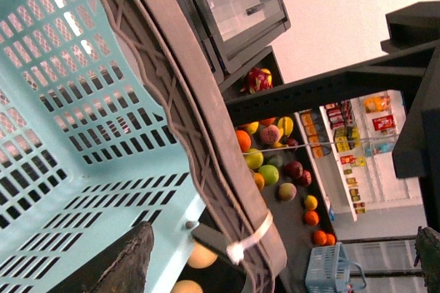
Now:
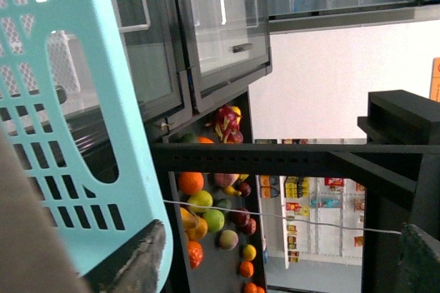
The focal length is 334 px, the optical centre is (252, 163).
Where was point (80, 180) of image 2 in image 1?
[150, 109]
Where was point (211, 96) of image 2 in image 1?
[237, 58]
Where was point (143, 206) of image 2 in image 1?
hidden
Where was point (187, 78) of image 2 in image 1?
[211, 45]
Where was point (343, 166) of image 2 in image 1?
[363, 78]
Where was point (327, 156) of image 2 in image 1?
[348, 74]
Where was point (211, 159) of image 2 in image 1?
[248, 108]
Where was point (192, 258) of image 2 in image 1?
hidden
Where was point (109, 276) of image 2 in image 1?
on the gripper
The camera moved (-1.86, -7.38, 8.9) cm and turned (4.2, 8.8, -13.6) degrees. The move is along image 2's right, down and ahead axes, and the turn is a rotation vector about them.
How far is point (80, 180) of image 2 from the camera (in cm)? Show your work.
In image 1: (150, 109)
Lens distortion: small
With the camera's turn undone = (150, 109) rotated by (-4.2, -8.8, 13.6) degrees = (107, 102)
Disparity in y = 102 - 180 = -78 px
Pixels from centre = 102 - 163 = -61 px
Depth = (focal length * move down - pixels from centre * move ahead) / disparity = (334 * (-7.38) - (-61) * 8.9) / (-78) = (-2464.92 - (-542.9)) / (-78) = -1922.02 / (-78) = 24.6 cm
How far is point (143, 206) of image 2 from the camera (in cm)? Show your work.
In image 1: hidden, so can't triangulate
Estimated depth ≈ 24.6 cm
